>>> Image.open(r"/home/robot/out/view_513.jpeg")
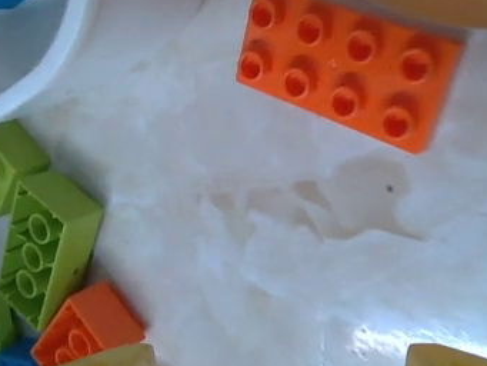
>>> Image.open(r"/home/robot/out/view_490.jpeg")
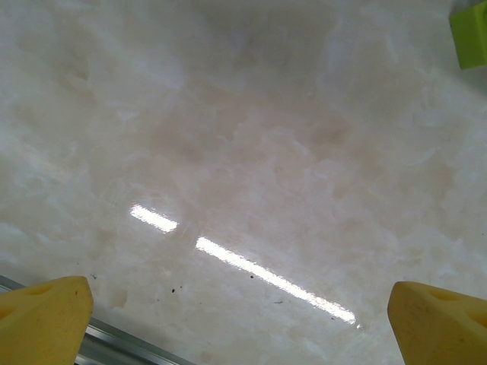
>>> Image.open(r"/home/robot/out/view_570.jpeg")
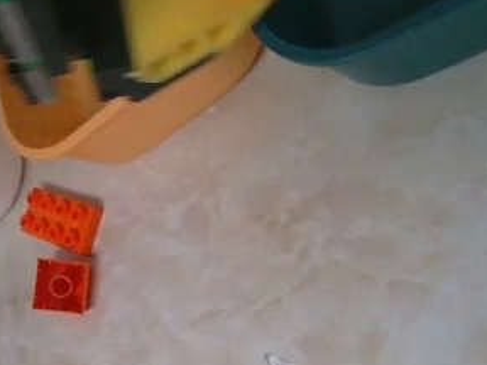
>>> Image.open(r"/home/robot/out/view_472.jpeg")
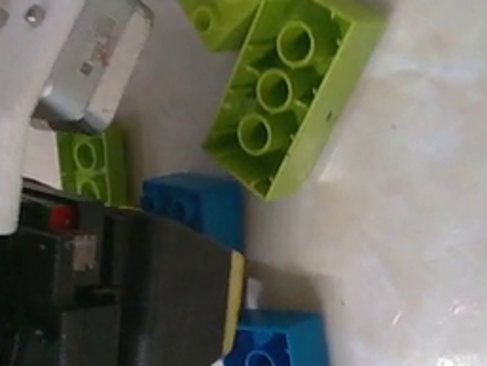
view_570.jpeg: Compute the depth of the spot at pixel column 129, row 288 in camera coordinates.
About 381 millimetres.
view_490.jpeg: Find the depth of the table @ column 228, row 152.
About 189 millimetres.
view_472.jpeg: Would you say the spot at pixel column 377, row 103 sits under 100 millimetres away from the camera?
No.
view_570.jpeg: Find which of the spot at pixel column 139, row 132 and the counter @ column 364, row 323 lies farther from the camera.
The spot at pixel column 139, row 132.
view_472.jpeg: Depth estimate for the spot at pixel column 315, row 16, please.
About 229 millimetres.
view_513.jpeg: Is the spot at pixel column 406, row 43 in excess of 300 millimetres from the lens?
No.
